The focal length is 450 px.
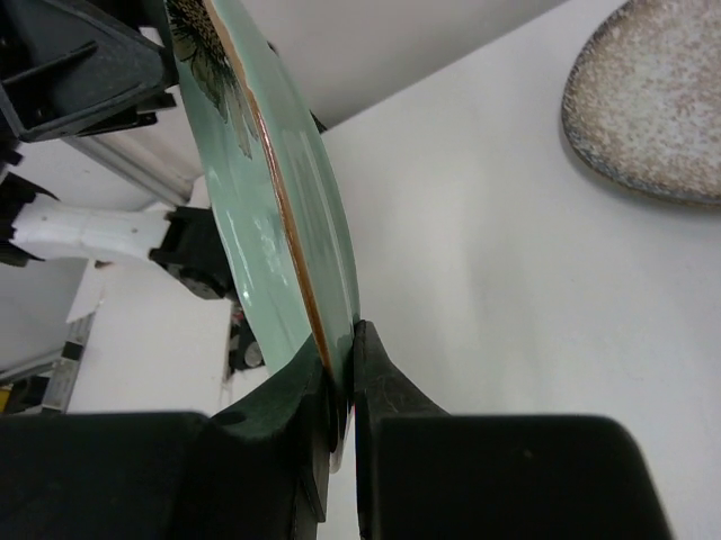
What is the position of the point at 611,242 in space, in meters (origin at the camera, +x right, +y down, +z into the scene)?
(0.195, -0.024, 0.346)

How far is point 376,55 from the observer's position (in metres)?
0.599

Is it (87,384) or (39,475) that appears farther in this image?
(87,384)

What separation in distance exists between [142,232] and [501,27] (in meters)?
0.493

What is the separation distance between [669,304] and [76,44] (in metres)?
0.370

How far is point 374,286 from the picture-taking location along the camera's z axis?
465 mm

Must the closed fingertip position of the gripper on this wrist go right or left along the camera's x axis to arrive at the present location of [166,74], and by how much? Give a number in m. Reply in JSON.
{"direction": "left", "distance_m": 0.069}

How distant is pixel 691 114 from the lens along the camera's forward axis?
0.347 m

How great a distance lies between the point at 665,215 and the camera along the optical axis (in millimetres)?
332

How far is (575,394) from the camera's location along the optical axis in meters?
0.314

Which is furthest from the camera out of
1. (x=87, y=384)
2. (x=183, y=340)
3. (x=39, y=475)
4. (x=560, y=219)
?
(x=87, y=384)

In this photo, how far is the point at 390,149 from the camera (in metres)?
0.548

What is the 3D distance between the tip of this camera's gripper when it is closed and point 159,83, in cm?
11.9

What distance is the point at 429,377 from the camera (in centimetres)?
38.5

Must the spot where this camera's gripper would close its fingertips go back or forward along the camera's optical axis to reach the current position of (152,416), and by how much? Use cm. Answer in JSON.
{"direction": "back", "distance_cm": 11.5}

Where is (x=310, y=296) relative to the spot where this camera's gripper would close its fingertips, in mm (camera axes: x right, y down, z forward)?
(-6, -14, -49)

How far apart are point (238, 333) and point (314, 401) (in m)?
0.504

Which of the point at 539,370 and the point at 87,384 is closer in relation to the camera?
the point at 539,370

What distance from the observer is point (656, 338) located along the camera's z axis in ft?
0.986

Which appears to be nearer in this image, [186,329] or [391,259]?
[391,259]

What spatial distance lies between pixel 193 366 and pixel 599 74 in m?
0.568

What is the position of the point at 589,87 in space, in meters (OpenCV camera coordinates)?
(0.210, -0.172, 0.407)

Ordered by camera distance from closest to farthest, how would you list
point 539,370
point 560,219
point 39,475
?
1. point 39,475
2. point 539,370
3. point 560,219

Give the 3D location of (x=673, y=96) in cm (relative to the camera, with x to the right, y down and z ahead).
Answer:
(25.5, -14.6, 36.1)

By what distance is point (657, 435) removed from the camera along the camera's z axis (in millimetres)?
277

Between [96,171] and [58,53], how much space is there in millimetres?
719

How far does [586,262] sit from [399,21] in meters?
0.394
